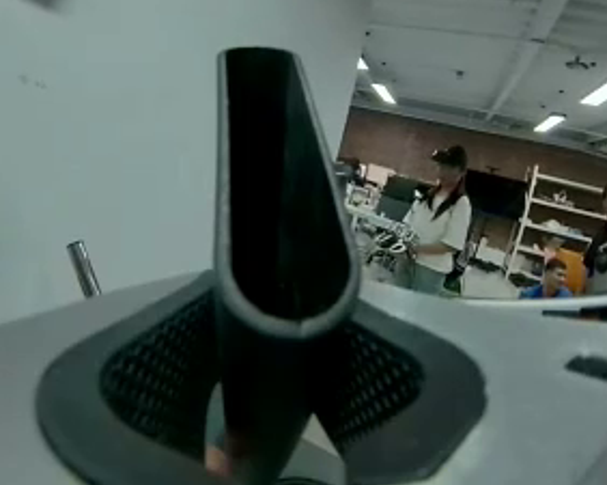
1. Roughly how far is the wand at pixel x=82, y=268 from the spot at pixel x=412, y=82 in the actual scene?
545.9 cm
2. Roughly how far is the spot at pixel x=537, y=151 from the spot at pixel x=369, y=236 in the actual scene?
371.3 cm
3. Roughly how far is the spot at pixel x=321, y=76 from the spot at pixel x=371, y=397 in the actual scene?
174.5 cm
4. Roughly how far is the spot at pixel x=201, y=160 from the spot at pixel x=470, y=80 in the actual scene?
475.7 cm
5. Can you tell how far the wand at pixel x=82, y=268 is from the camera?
51.5 cm
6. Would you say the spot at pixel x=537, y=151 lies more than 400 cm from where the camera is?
yes
